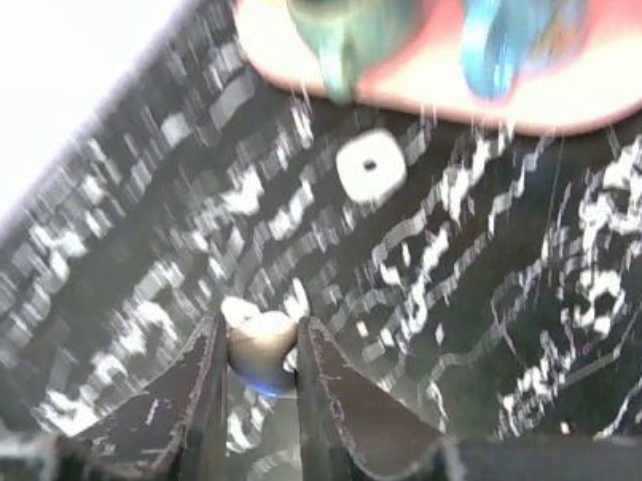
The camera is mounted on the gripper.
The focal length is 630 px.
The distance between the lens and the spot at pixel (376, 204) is 52.5 cm.
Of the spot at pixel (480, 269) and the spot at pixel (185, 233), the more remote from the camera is the spot at pixel (185, 233).
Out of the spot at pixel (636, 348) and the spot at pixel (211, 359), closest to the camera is the spot at pixel (211, 359).
